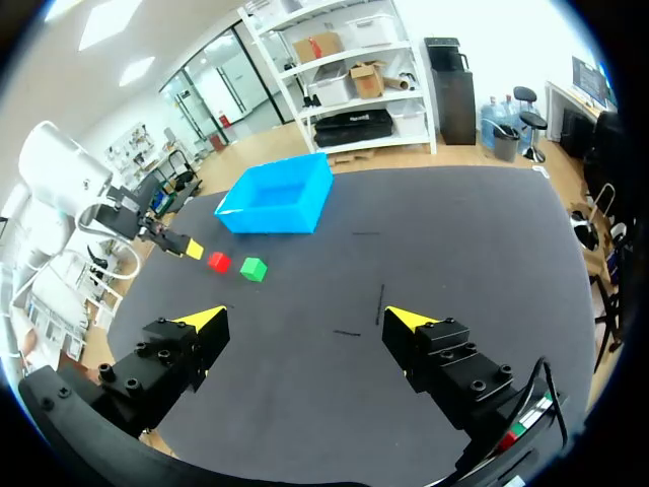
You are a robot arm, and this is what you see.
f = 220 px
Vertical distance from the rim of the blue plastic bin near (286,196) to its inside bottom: 71 mm
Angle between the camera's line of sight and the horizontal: 47°
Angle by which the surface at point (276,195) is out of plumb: 86°
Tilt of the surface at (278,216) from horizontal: 89°
